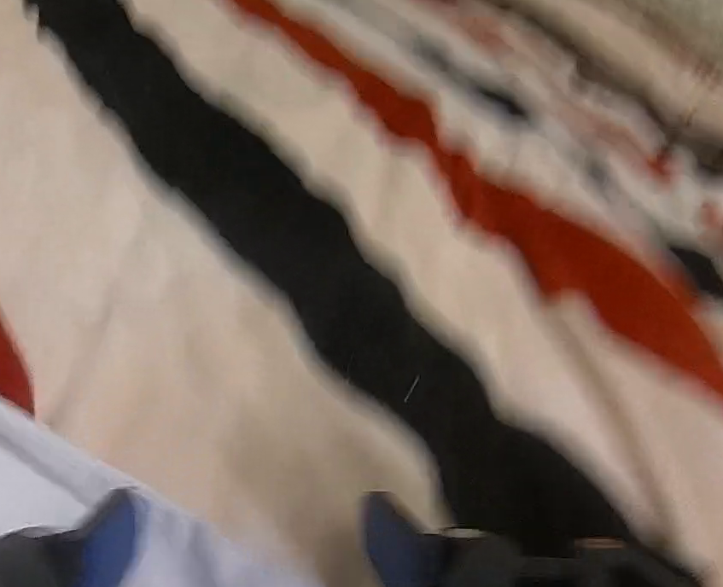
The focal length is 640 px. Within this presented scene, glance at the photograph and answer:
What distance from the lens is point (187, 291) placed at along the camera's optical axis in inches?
9.67

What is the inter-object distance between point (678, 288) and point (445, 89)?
30.8 cm

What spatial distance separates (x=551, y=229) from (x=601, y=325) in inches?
3.96

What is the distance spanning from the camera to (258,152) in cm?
36.9

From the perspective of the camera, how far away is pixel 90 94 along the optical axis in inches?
14.26

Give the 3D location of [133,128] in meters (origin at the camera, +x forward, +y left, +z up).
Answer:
(0.350, 0.129, 0.099)

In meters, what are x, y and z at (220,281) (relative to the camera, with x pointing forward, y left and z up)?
(0.257, 0.057, 0.005)

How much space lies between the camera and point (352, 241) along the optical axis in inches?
12.70

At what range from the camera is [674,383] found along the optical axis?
30.1cm

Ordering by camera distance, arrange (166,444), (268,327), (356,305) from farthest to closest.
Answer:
(356,305), (268,327), (166,444)

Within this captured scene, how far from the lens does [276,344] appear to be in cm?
23.5

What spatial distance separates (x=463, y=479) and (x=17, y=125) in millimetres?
282

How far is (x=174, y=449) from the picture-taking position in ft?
0.586

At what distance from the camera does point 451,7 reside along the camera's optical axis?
94.3 centimetres

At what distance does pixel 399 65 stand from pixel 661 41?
678 millimetres

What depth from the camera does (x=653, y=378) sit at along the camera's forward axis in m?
0.300

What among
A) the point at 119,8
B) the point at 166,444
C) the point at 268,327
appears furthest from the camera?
the point at 119,8

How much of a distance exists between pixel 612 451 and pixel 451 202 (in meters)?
0.197

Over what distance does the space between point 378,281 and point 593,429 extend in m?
0.119

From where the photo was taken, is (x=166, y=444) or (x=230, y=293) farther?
(x=230, y=293)

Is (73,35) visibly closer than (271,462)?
No

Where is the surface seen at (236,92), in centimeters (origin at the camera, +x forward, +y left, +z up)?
(42.9, 8.3, 14.2)
